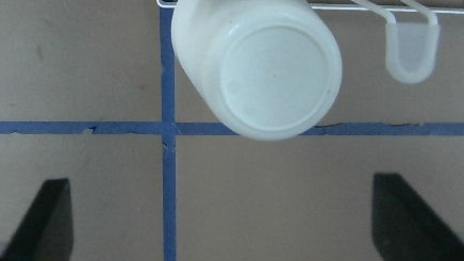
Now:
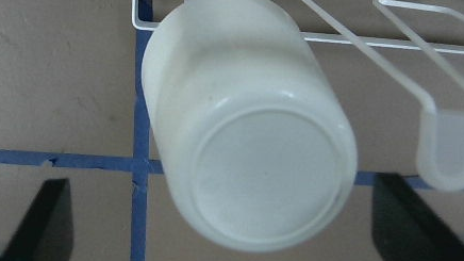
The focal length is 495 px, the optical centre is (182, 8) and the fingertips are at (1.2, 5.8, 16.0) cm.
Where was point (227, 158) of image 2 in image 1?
[245, 65]
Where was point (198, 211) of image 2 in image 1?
[227, 107]
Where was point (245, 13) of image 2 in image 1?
out of view
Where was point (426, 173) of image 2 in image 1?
[392, 68]
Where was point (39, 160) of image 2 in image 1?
[81, 128]
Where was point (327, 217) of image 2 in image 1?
[322, 109]
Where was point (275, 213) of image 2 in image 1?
[283, 106]
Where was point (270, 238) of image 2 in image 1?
[281, 126]
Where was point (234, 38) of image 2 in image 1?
out of view
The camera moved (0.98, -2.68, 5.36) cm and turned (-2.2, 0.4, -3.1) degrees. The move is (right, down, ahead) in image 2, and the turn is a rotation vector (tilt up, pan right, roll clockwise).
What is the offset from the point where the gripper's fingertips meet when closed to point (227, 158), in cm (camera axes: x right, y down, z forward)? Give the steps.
In image 1: (245, 65)
Lens distortion: small
Corrected for the turn = (245, 65) rotated by (2.2, -0.4, 3.1) degrees = (239, 49)
Disparity in y = 49 - 158 = -109 px
Pixels from centre = 49 - 8 = 41 px
Depth = (focal length · move down - pixels from centre · move ahead) / disparity = (495 · (-2.68) - 41 · 5.36) / (-109) = (-1326.6 - 219.76) / (-109) = -1546.36 / (-109) = 14.2 cm
Right of the camera = (x - centre x) · depth / focal length = (227 - 182) · 14.2 / 495 = 1.3 cm
Down from the camera = (y - centre y) · depth / focal length = (158 - 8) · 14.2 / 495 = 4.3 cm
Offset = (right, down, depth) - fingertips = (1.3, 4.3, 14.2) - (1.2, 5.8, 16.0) = (0.1, -1.5, -1.8) cm
Between the fingers? maybe
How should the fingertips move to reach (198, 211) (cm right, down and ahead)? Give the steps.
In image 1: (227, 107)
Lens distortion: small
Corrected for the turn = (227, 107) rotated by (2.2, -0.4, 3.1) degrees = (218, 90)
Disparity in y = 90 - 211 = -121 px
Pixels from centre = 90 - 8 = 82 px
Depth = (focal length · move down - pixels from centre · move ahead) / disparity = (495 · (-2.68) - 82 · 5.36) / (-121) = (-1326.6 - 439.52) / (-121) = -1766.12 / (-121) = 14.6 cm
Right of the camera = (x - centre x) · depth / focal length = (198 - 182) · 14.6 / 495 = 0.5 cm
Down from the camera = (y - centre y) · depth / focal length = (211 - 8) · 14.6 / 495 = 6.0 cm
Offset = (right, down, depth) - fingertips = (0.5, 6.0, 14.6) - (1.2, 5.8, 16.0) = (-0.7, 0.2, -1.4) cm
Between the fingers? yes
